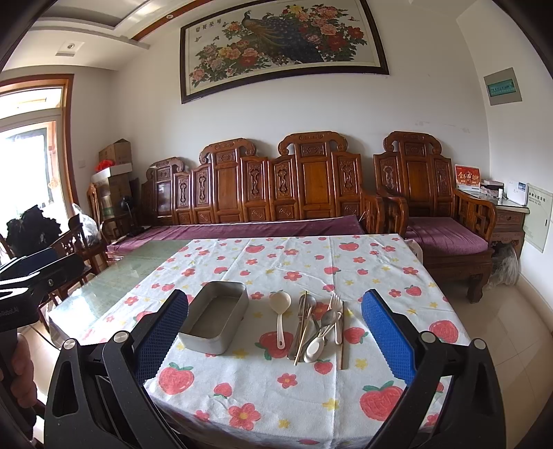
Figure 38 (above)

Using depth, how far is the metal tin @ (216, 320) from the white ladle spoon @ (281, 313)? 16 cm.
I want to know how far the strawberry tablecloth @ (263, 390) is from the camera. 30 cm.
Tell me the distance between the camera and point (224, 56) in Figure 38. 134 cm.
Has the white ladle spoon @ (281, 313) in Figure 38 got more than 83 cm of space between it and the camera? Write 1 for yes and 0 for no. 0
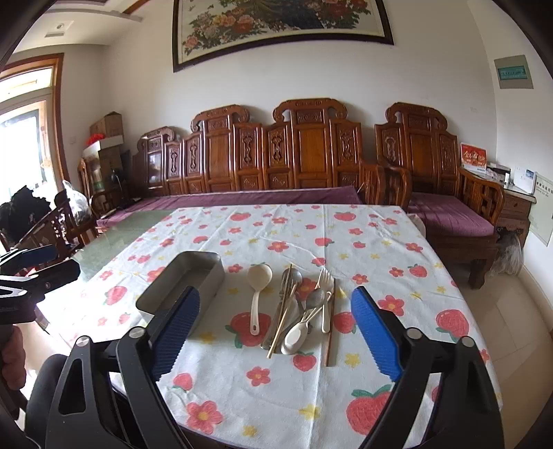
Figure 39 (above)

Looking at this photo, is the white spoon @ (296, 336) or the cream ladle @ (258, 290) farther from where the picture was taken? The cream ladle.
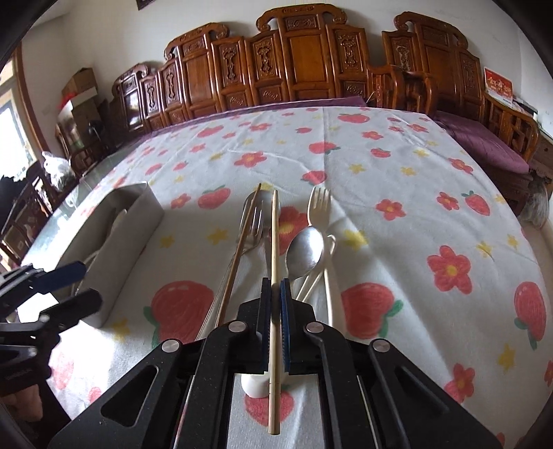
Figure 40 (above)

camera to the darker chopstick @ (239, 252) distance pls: 20 cm.
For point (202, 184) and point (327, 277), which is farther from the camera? Point (202, 184).
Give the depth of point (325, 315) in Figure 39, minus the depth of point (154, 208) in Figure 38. -154 cm.
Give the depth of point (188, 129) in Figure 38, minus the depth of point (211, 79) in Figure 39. 33 cm.
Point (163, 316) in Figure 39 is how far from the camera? 8 cm.
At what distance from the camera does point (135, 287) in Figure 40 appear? 20 cm.
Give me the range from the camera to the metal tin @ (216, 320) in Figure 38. 49 cm.
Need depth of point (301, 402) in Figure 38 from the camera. 27 cm.
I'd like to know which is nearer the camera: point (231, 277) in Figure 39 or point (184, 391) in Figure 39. Point (184, 391) in Figure 39.
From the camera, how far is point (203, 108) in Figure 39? 145 cm.
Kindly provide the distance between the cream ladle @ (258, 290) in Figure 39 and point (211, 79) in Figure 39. 169 cm.
